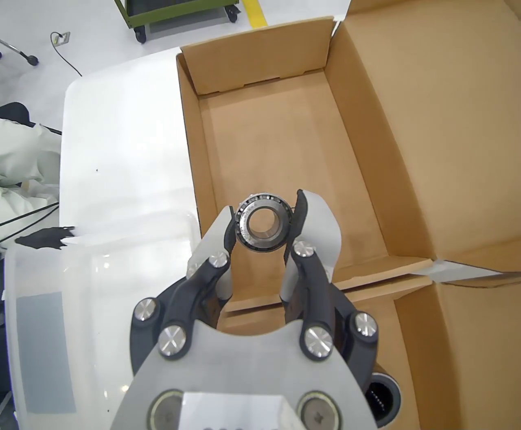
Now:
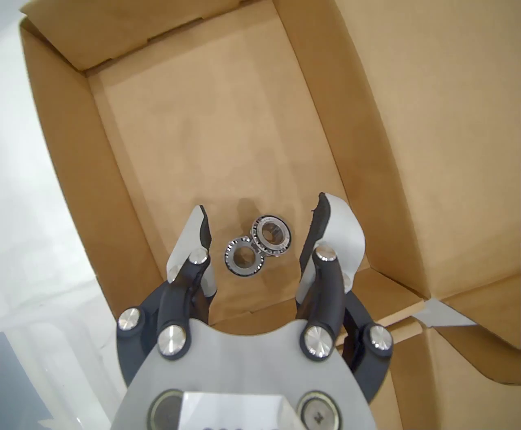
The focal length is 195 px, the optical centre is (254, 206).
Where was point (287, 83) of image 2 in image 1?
[330, 121]
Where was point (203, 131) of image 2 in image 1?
[271, 142]
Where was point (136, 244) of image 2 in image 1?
[212, 208]
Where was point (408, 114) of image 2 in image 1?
[409, 135]
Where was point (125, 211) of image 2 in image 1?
[208, 185]
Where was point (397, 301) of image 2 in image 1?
[409, 263]
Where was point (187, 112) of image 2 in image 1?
[262, 130]
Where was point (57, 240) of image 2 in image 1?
[145, 203]
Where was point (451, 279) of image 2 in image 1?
[448, 243]
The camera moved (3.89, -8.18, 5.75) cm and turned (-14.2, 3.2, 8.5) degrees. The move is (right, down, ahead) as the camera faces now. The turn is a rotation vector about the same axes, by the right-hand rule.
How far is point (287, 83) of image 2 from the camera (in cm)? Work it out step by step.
Match in image 1: (330, 121)
Lens distortion: small
With the camera's turn undone = (330, 121) rotated by (14.2, -3.2, -8.5) degrees = (310, 46)
Shift in y = 46 - 83 = -37 px
Pixels from centre = 46 - 206 = -160 px
Depth = (focal length * move down - pixels from centre * move ahead) / shift = (195 * (-8.18) - (-160) * 5.75) / (-37) = (-1595.1 - (-920)) / (-37) = -675.1 / (-37) = 18.2 cm
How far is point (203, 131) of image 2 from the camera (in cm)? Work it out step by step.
Match in image 1: (271, 142)
Lens distortion: small
With the camera's turn undone = (271, 142) rotated by (14.2, -3.2, -8.5) degrees = (247, 81)
Shift in y = 81 - 131 = -50 px
Pixels from centre = 81 - 206 = -125 px
Depth = (focal length * move down - pixels from centre * move ahead) / shift = (195 * (-8.18) - (-125) * 5.75) / (-50) = (-1595.1 - (-718.75)) / (-50) = -876.35 / (-50) = 17.5 cm
